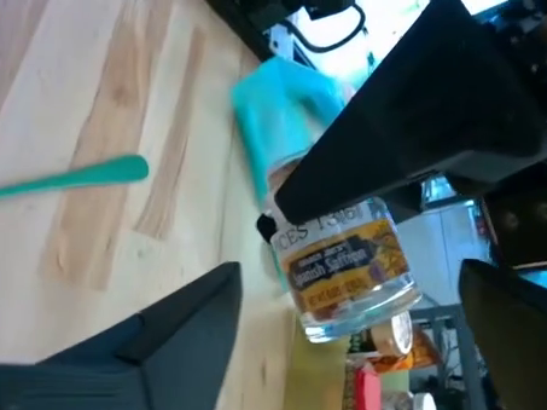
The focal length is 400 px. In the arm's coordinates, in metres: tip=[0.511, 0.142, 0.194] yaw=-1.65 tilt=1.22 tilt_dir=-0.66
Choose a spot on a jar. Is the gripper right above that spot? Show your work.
Jar: pixel (344, 270)
Spot straight below the gripper: (19, 360)
Offset right in the picture ≈ 0.005 m
Offset up in the picture ≈ 0.007 m
Picture right, in the arm's axes = (cos(yaw), sin(yaw)) = (cos(-1.65), sin(-1.65)) = (-0.079, -0.997)
Picture up, in the arm's axes = (-sin(yaw), cos(yaw)) = (0.997, -0.079)
Move = offset right × picture right + offset up × picture up = 0.005 × (-0.079, -0.997) + 0.007 × (0.997, -0.079) = (0.007, -0.006) m
Target = tip + move = (0.511, 0.142) + (0.007, -0.006) = (0.518, 0.136) m
Length of the move = √(0.007² + (-0.006)²) = 0.009 m
Lined up (within 0.02 m)? 0.009 < 0.02, so yes
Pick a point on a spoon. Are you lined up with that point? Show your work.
Spoon: pixel (122, 169)
Spot straight below the gripper: (19, 360)
Offset right in the picture ≈ 0.018 m
Offset up in the picture ≈ 0.136 m
Picture right, in the arm's axes = (cos(yaw), sin(yaw)) = (cos(-1.65), sin(-1.65)) = (-0.079, -0.997)
Picture up, in the arm's axes = (-sin(yaw), cos(yaw)) = (0.997, -0.079)
Move = offset right × picture right + offset up × picture up = 0.018 × (-0.079, -0.997) + 0.136 × (0.997, -0.079) = (0.134, -0.029) m
Target = tip + move = (0.511, 0.142) + (0.134, -0.029) = (0.645, 0.113) m
Length of the move = √(0.134² + (-0.029)²) = 0.137 m
Lined up (within 0.02 m)? 0.137 ≥ 0.02, so no
